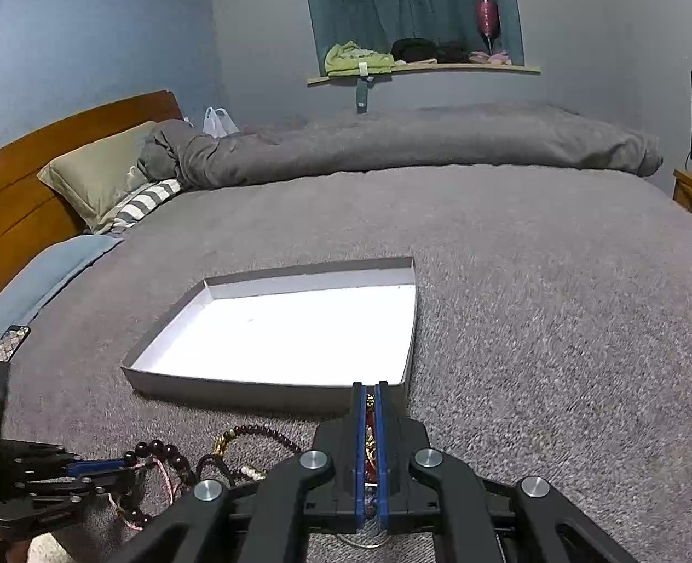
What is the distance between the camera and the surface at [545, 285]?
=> Approximately 0.323 m
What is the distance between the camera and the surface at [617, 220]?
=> Approximately 0.431 m
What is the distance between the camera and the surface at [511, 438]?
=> Approximately 0.189 m
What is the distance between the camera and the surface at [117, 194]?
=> Approximately 1.047 m
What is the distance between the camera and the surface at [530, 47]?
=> Approximately 1.594 m
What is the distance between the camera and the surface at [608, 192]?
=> Approximately 0.540 m
